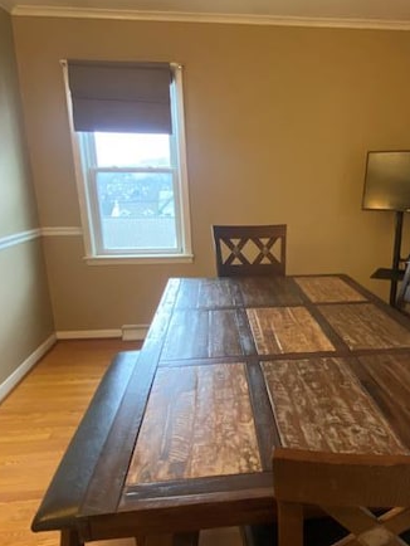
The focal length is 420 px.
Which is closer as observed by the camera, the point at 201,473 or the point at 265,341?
the point at 201,473

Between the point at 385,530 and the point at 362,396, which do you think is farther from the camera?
the point at 362,396

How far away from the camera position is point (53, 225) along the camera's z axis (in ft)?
11.3

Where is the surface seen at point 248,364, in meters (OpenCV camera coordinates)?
(0.14, 0.28, 1.24)

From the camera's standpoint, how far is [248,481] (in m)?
0.75

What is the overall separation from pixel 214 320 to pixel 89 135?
2.25m

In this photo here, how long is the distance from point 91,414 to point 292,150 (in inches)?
101

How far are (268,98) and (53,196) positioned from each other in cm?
177

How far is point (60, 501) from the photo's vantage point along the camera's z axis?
3.16ft

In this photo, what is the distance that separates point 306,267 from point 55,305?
2042mm

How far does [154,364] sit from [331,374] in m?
0.53

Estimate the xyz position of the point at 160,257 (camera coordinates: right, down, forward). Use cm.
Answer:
(-32, -11, 347)

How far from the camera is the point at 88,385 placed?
2.83m

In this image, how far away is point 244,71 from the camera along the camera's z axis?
3165mm

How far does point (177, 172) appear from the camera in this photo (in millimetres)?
3347

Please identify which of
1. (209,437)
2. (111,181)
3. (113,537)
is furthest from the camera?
(111,181)

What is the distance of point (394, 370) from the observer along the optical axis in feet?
3.71

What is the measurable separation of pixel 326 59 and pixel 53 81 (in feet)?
6.42

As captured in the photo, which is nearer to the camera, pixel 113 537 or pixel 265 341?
pixel 113 537

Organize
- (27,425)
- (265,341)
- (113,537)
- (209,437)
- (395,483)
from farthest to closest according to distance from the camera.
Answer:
(27,425) → (265,341) → (209,437) → (113,537) → (395,483)

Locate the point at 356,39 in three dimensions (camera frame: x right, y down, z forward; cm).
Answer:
(114, -172, 309)

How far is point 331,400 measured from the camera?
1.00 meters

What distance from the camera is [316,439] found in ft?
2.80
